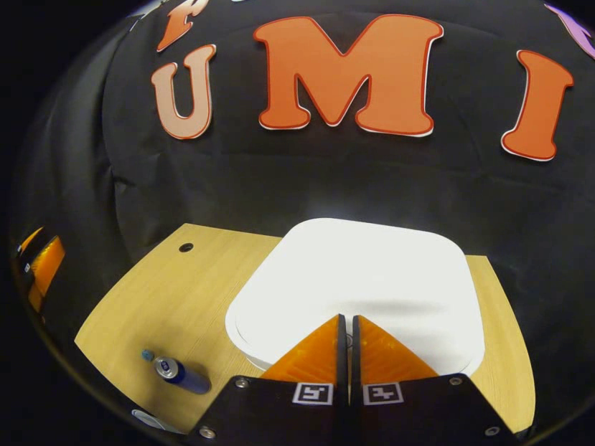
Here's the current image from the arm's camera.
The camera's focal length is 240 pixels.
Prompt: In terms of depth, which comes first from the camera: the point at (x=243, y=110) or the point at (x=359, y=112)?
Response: the point at (x=359, y=112)

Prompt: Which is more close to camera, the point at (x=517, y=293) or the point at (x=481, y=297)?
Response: the point at (x=481, y=297)

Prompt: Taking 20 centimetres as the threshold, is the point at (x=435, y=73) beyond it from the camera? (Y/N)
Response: Y

